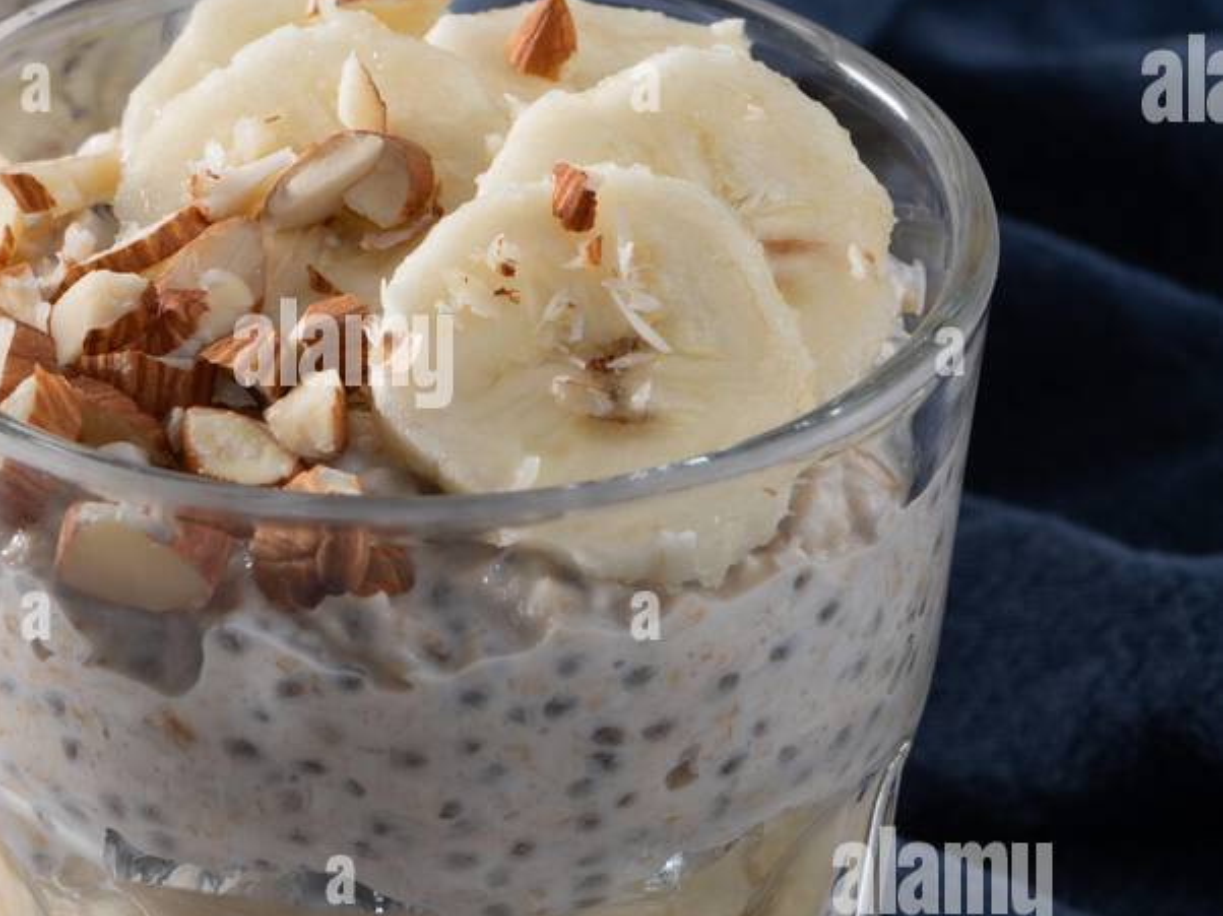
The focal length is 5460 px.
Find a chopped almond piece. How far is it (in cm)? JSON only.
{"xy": [139, 559], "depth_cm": 38.7}
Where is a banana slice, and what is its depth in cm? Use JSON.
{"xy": [600, 362], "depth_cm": 39.8}
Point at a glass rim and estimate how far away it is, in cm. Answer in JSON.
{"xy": [413, 500], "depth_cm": 38.1}
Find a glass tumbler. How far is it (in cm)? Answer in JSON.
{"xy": [403, 860], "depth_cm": 39.5}
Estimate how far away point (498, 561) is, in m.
0.385
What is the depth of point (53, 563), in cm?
39.2
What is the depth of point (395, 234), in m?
0.410
